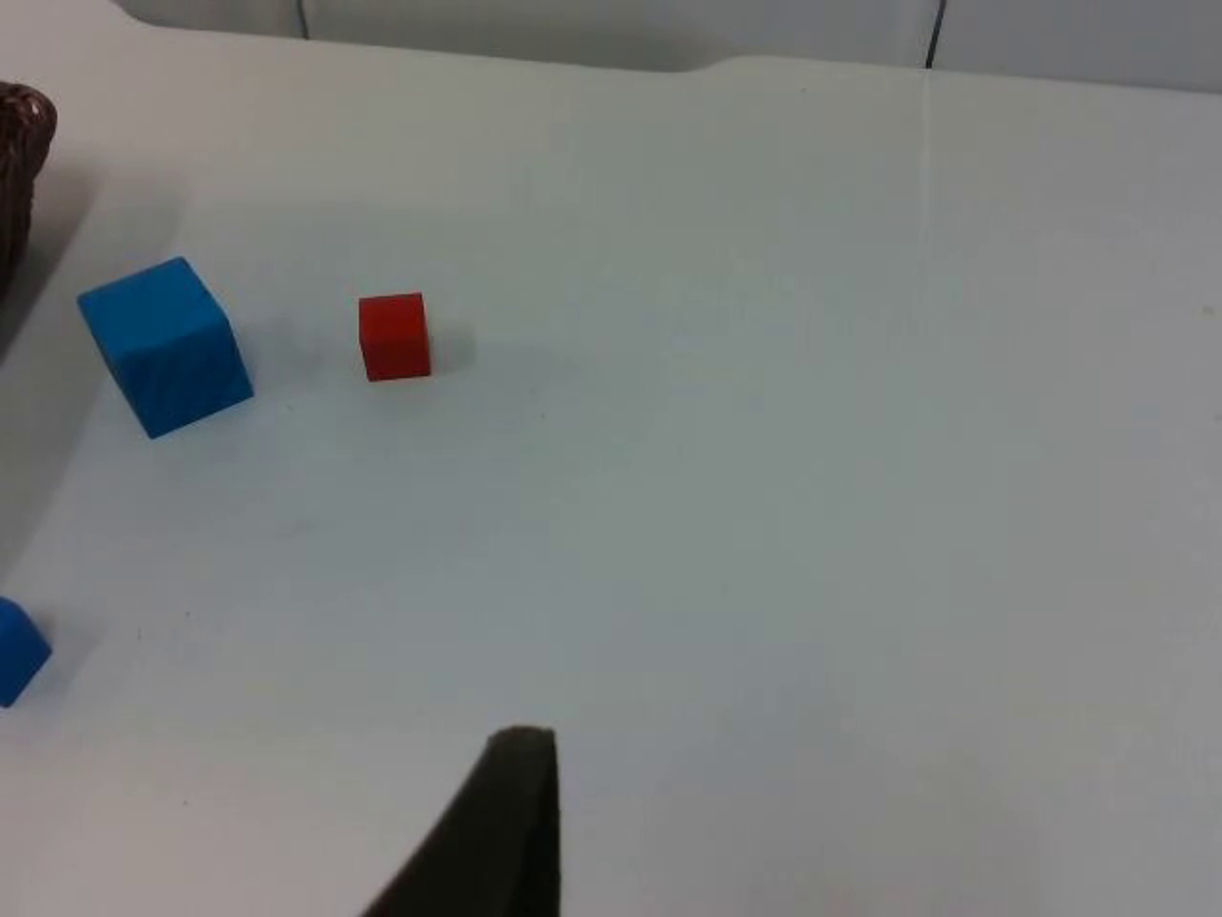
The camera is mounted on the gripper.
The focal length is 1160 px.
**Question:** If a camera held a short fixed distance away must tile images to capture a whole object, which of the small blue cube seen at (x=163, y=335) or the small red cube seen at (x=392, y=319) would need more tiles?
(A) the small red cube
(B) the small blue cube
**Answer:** B

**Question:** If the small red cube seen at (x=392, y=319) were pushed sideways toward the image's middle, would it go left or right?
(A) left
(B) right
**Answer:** B

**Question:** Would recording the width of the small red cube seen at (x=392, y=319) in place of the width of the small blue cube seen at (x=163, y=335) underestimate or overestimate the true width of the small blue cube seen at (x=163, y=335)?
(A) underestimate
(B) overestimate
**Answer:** A

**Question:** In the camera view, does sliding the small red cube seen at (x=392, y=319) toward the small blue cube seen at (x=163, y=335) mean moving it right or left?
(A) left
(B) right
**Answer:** A

